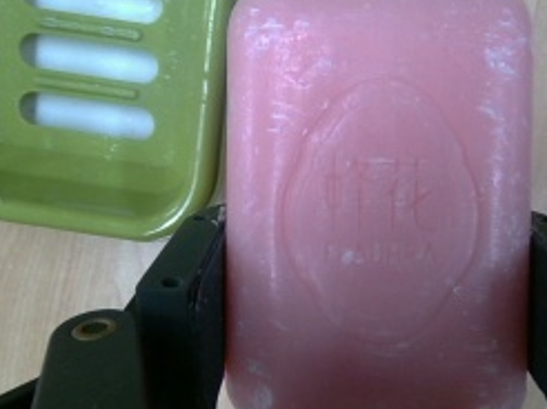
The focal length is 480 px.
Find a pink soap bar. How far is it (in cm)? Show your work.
Location: (379, 123)
Endpoints: (227, 208), (528, 208)
Span in the image = 528 - 227 = 301 px
Real span ≈ 4.5 cm
Depth = focal length * real span / span in the image = 480 * 4.5 / 301 = 7.2 cm
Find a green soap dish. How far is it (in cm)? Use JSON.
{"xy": [47, 67], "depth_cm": 14.5}
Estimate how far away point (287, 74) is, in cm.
6.9
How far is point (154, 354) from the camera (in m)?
0.07
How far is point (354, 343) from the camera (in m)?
0.07
